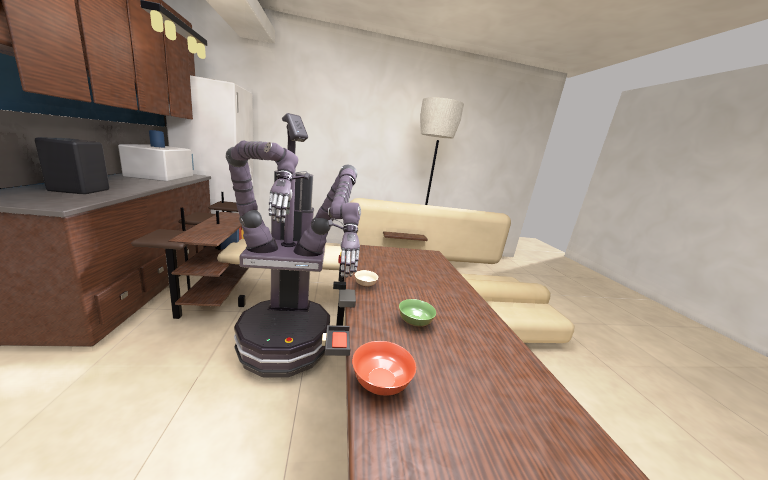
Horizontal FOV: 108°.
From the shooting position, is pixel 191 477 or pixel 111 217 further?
pixel 111 217

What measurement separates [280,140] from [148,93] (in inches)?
60.32

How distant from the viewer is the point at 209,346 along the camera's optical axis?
1.901 m

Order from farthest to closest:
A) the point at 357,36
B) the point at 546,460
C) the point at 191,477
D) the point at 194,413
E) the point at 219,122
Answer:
the point at 357,36, the point at 219,122, the point at 194,413, the point at 191,477, the point at 546,460

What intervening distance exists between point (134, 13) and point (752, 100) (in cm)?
582.9

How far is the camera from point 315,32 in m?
3.338

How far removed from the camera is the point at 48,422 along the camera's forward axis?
1.313m

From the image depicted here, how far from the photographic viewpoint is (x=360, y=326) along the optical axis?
3.451 feet

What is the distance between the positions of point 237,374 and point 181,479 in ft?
1.880

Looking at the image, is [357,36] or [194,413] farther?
[357,36]

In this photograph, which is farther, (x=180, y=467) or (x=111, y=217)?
(x=111, y=217)

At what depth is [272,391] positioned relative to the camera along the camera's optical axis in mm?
1633

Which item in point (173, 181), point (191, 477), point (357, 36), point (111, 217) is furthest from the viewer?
point (357, 36)

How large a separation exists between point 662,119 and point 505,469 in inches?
205.73

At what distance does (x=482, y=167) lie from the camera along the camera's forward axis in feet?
13.656

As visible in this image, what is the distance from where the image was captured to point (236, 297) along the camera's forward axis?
250.1 cm

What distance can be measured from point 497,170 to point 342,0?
113.94 inches

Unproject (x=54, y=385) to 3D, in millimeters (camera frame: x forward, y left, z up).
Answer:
(1490, 1763, -778)

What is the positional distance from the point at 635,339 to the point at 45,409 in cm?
434.3

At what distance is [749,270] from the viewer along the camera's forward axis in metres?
2.901

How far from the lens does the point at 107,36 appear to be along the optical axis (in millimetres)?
1807

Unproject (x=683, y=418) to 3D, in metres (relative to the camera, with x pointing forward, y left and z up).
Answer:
(1.853, -1.992, -1.187)

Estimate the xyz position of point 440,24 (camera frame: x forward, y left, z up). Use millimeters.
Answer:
(2993, -607, 2316)
